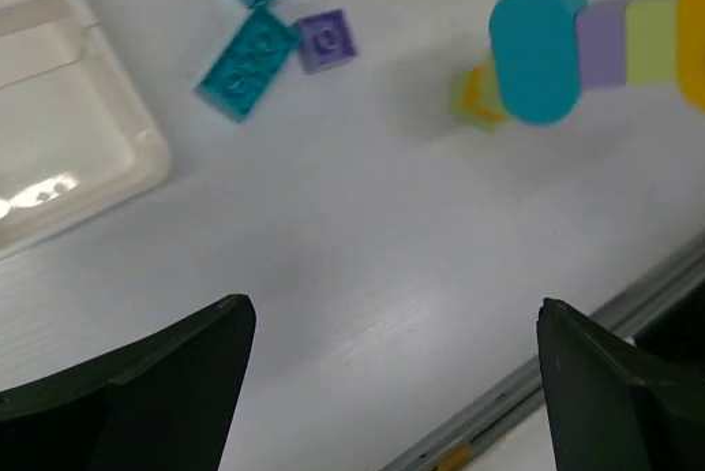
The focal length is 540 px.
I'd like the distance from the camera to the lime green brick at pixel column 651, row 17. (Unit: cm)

About 21.0 cm

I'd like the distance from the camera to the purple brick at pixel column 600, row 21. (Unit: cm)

About 22.0 cm

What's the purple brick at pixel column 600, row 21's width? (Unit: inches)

About 0.7 in

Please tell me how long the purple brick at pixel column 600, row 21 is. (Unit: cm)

About 3.3 cm

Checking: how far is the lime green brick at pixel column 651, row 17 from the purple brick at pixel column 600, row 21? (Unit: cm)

About 2.0 cm

